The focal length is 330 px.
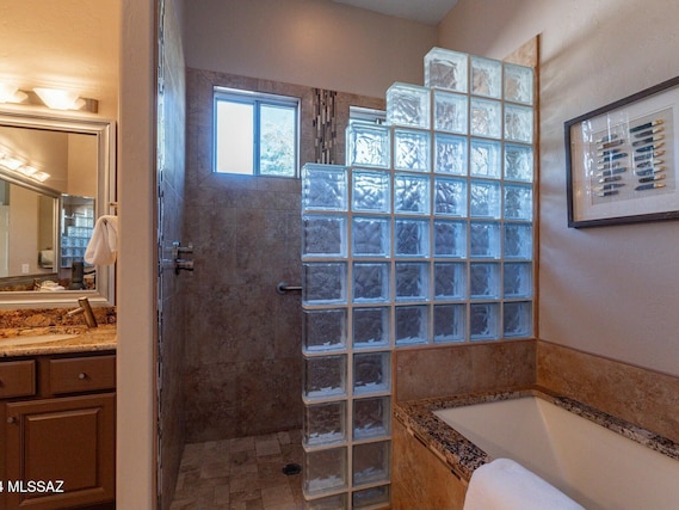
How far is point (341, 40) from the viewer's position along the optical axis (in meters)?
2.41

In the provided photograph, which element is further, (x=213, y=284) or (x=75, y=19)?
(x=213, y=284)

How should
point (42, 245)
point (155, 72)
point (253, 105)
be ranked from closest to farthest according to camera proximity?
point (155, 72), point (42, 245), point (253, 105)

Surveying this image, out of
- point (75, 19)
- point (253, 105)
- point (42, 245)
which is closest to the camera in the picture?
point (75, 19)

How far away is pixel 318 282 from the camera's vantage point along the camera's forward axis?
1479 millimetres

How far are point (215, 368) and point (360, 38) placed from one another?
2.60 metres

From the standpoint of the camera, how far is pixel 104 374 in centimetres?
152

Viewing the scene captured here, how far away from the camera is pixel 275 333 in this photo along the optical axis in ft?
7.58

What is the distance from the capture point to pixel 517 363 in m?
1.73

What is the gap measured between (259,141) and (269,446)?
2.09 m

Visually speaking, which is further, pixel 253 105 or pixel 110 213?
pixel 253 105

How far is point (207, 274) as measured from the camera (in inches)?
85.1

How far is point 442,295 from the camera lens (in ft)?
5.40

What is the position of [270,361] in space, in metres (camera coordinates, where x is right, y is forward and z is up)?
(-0.49, 2.30, -0.75)

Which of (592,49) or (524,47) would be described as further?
(524,47)

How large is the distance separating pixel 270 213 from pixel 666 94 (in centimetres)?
203

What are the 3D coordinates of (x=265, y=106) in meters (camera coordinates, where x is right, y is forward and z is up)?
(-0.54, 2.38, 1.08)

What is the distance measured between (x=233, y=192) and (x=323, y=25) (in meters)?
1.40

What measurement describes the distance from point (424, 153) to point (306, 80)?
4.04 feet

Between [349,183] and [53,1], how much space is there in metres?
1.57

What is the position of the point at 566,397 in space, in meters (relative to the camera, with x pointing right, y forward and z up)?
(1.12, 1.60, -0.70)

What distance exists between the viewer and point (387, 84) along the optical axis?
8.31 ft

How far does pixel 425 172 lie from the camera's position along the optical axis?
1590 millimetres
